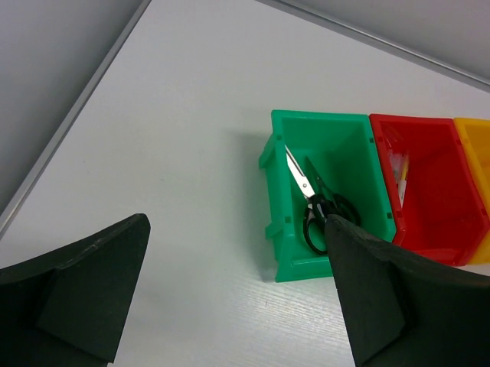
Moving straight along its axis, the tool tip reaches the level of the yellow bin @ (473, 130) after 21.0cm.
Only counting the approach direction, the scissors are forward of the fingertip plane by 11.5cm.
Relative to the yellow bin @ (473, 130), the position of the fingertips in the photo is lower.
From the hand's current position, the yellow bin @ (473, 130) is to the right.
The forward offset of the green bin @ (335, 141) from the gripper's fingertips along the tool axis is 19.5cm.
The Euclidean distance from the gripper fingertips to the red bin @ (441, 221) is 32.6cm.
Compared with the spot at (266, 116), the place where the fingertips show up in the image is lower.
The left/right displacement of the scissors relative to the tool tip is 8.9cm to the right.
